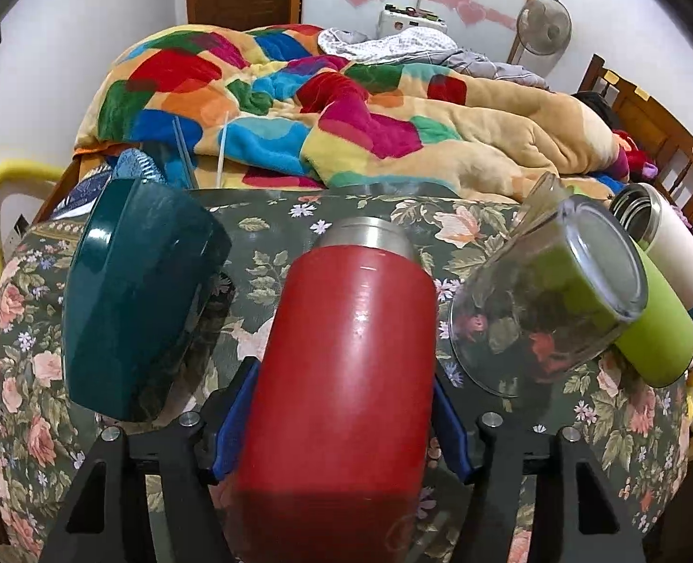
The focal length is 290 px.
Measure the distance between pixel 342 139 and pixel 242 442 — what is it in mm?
345

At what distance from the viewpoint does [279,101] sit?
463 millimetres

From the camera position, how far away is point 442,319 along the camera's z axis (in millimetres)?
144

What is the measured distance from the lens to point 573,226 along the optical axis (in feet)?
0.248

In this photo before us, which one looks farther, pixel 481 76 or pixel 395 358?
pixel 481 76

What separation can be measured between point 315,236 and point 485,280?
0.311 ft

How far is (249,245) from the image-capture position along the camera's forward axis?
0.159m

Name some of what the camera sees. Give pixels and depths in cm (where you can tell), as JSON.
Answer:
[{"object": "floral table", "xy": [624, 437]}, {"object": "clear glass", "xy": [548, 305]}, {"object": "red cup", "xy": [345, 376], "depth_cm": 7.2}, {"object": "dark teal cup", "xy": [134, 295], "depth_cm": 7.9}]

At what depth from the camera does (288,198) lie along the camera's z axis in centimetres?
18.2

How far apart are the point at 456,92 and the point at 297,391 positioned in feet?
2.097

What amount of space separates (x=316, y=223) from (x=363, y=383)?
4.58 inches

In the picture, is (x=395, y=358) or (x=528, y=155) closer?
(x=395, y=358)

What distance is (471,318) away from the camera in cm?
12.5

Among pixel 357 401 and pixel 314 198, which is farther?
pixel 314 198

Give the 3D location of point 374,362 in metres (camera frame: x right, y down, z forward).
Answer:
(0.007, 0.022, 0.075)

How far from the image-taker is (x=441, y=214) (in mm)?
179

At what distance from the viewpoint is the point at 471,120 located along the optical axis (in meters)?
0.437

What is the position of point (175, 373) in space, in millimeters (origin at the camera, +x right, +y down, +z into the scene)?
(-73, 39, 104)
